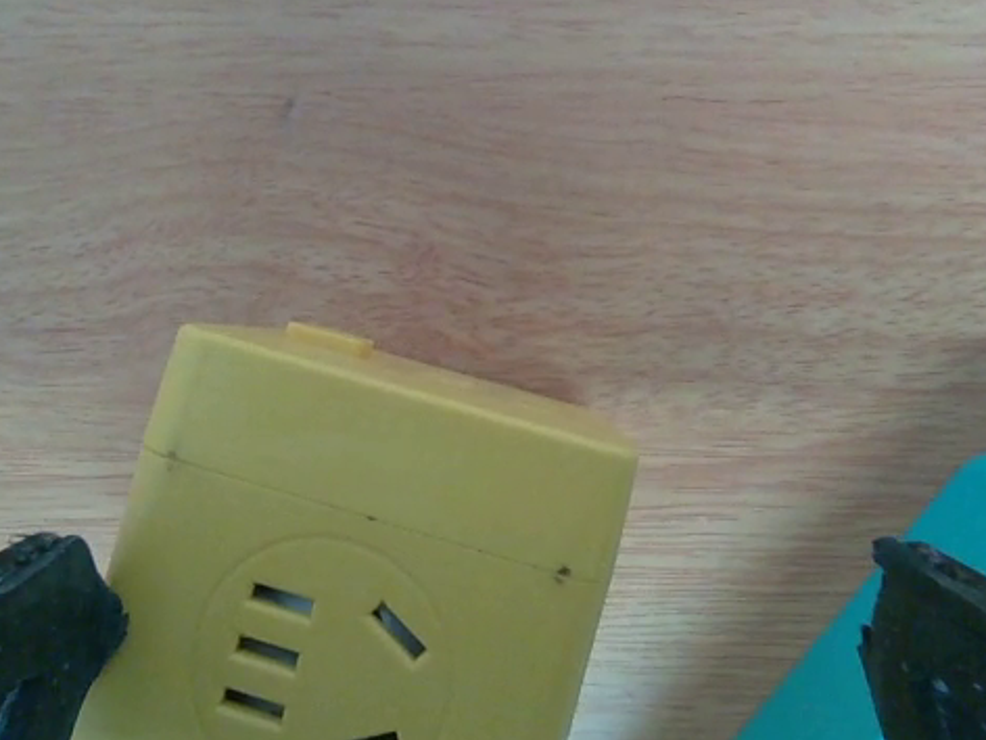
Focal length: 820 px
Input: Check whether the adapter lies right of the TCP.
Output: no
